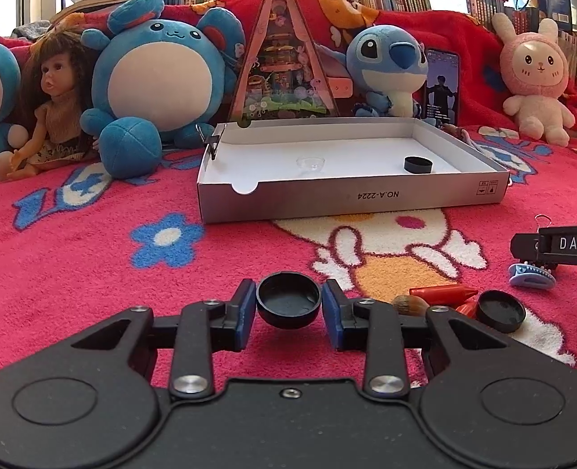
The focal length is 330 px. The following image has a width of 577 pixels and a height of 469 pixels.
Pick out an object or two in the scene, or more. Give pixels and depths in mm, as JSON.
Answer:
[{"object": "white box", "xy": [338, 202], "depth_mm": 272}, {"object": "pink blanket", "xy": [69, 265], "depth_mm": 217}]

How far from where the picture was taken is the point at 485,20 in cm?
55.3

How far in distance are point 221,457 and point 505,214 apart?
0.328 metres

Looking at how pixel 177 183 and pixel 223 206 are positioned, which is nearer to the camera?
pixel 223 206

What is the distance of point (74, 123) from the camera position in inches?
16.24

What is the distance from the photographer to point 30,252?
0.740 feet

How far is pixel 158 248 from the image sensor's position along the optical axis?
0.791 feet

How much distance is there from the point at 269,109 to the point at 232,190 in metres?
0.281

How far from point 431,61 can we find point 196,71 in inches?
17.78

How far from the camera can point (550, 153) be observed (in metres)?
0.457

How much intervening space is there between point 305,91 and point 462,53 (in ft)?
1.229

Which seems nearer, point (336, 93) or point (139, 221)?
point (139, 221)

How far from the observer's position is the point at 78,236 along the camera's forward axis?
0.823 ft

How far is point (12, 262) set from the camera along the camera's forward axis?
0.694 feet

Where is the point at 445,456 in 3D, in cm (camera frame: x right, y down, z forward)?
(2.5, 3.7, 4.1)

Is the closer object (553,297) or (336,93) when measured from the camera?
(553,297)

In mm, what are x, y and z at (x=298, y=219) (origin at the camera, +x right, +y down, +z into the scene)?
(8, -13, 278)

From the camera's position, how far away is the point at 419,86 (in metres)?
0.495
